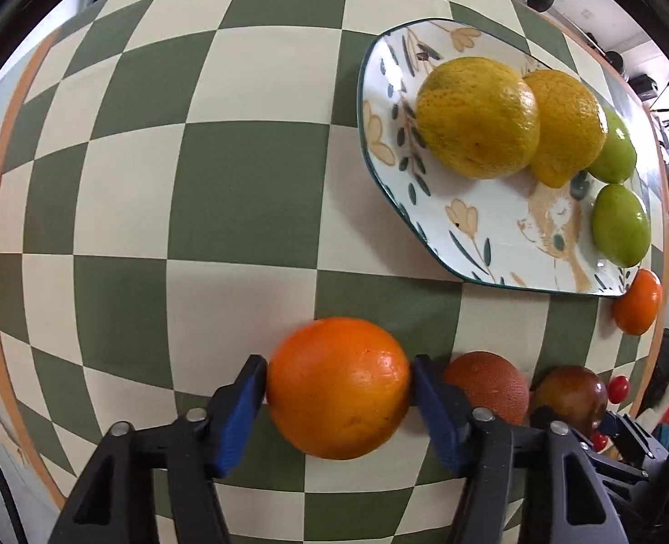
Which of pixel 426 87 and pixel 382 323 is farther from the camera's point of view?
pixel 382 323

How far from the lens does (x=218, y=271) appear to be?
0.424ft

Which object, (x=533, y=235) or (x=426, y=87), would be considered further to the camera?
(x=533, y=235)

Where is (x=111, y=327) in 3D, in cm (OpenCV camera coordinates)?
(-13.3, 3.1, 12.4)

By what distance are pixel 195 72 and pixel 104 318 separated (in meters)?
0.155

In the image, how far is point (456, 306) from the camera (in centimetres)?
14.2

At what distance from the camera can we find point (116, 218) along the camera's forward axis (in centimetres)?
12.1

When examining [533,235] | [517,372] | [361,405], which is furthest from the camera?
[533,235]

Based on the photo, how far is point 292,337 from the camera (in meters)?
0.107

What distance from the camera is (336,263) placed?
0.442 feet

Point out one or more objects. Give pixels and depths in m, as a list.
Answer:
- reddish-brown orange (487, 385): 0.105 m
- oval flowered plate (380, 167): 0.105 m
- bright orange (337, 388): 0.091 m

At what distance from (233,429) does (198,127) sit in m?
0.141

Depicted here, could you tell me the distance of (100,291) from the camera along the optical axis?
0.122m

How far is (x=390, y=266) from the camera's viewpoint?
0.137m

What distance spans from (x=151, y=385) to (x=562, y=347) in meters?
0.286

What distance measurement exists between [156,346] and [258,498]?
125 millimetres

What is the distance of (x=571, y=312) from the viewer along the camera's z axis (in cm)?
15.4

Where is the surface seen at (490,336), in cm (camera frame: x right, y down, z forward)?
(9.4, 3.8, 14.7)
